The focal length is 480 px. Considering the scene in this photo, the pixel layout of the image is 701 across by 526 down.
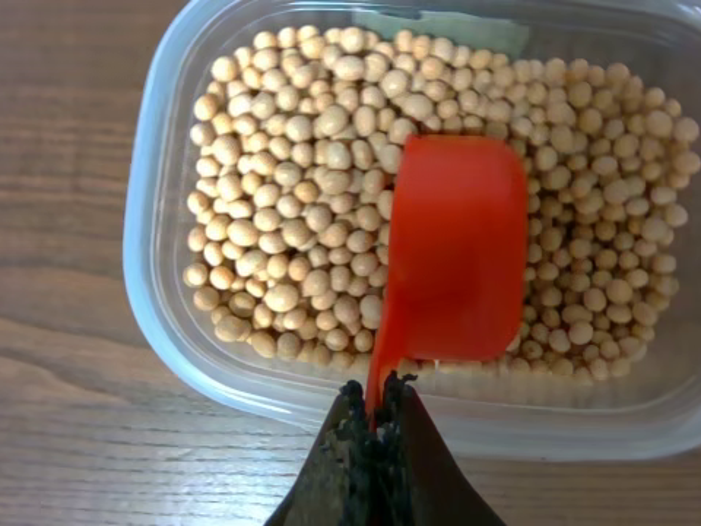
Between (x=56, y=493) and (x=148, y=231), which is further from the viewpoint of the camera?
(x=56, y=493)

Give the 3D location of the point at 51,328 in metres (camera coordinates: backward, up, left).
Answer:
(-0.196, -0.027, 0.123)

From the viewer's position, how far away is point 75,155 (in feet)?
0.653

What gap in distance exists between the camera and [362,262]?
0.131 metres

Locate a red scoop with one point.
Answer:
(454, 250)

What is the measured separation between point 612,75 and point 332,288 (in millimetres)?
100

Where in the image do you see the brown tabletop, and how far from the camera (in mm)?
[16, 292], 198 mm

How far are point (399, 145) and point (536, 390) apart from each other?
0.081 meters

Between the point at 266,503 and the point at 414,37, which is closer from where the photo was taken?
the point at 414,37

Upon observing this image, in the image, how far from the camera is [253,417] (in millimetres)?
188

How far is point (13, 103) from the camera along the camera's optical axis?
20.2cm

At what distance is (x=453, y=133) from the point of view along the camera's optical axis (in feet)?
0.444

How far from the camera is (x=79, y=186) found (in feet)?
0.651

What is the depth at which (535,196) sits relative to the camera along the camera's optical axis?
13.8 cm

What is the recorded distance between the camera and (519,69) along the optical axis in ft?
0.444

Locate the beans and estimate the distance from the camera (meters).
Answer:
[279, 233], 0.132 meters

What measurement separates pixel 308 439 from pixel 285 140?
0.117 m

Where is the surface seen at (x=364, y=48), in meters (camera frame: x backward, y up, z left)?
(-0.134, 0.061, -0.004)

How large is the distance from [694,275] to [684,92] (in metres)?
0.079
